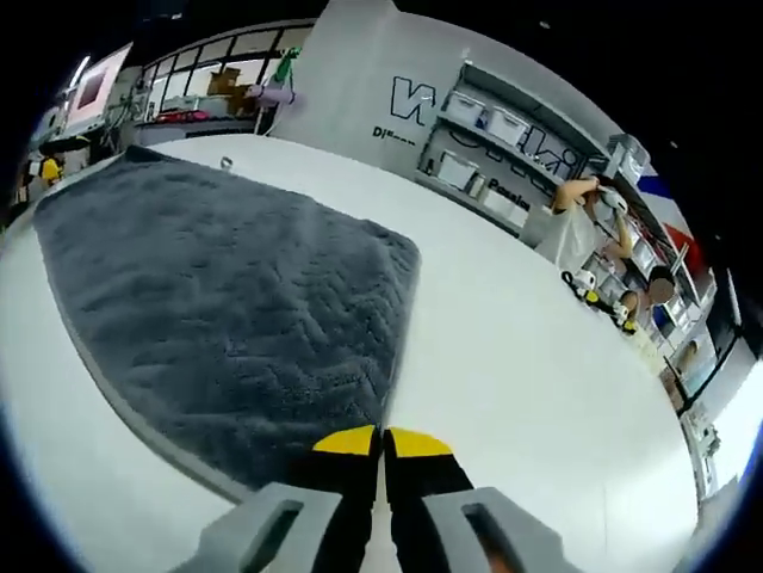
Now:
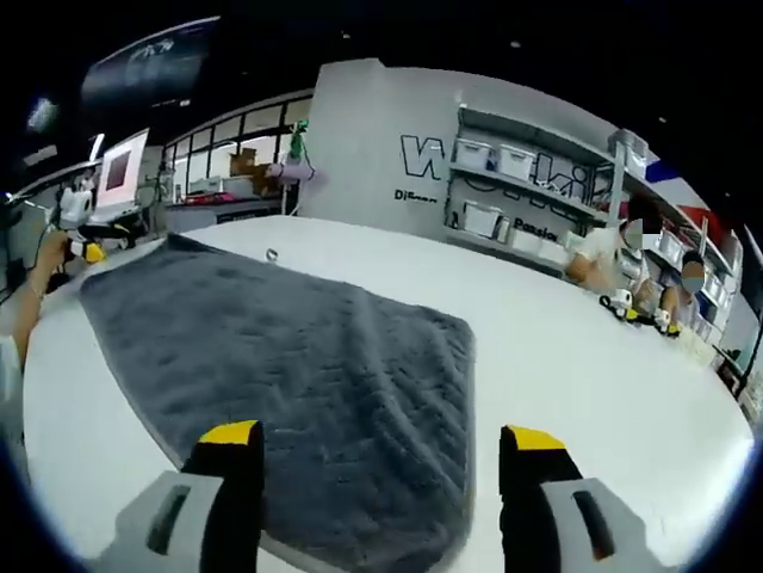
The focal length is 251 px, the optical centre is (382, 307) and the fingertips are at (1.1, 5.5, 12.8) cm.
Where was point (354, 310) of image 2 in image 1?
[297, 216]
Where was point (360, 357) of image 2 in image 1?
[291, 256]
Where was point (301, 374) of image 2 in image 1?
[224, 268]
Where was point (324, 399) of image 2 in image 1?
[242, 293]
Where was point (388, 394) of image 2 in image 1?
[312, 292]
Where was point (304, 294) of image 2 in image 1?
[249, 198]
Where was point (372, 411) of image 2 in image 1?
[294, 309]
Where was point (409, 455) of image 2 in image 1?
[323, 356]
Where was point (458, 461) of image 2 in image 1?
[382, 368]
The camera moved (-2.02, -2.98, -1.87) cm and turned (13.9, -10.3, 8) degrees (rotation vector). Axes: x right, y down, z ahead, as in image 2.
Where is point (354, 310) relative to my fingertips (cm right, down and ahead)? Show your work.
Match in image 1: (297, 216)
Lens distortion: too large to triangulate
Depth ~ 30.3 cm
Right of the camera = (x - centre x) * depth / focal length = (354 - 382) * 30.3 / 251 = -3.4 cm
Down from the camera = (y - centre y) * depth / focal length = (310 - 307) * 30.3 / 251 = 0.4 cm
From the fingertips = (right, down, depth) - fingertips = (-3.4, 0.4, 30.3) - (1.1, 5.5, 12.8) = (-4.5, -5.1, 17.5) cm
If I closed now, would that point be between the fingertips? no
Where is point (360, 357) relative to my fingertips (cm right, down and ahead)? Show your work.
Match in image 1: (291, 256)
Lens distortion: too large to triangulate
Depth ~ 22.5 cm
Right of the camera = (x - centre x) * depth / focal length = (360 - 382) * 22.5 / 251 = -2.0 cm
Down from the camera = (y - centre y) * depth / focal length = (357 - 307) * 22.5 / 251 = 4.5 cm
From the fingertips = (right, down, depth) - fingertips = (-2.0, 4.5, 22.5) - (1.1, 5.5, 12.8) = (-3.1, -1.0, 9.7) cm
If I closed now, would that point be between the fingertips? no
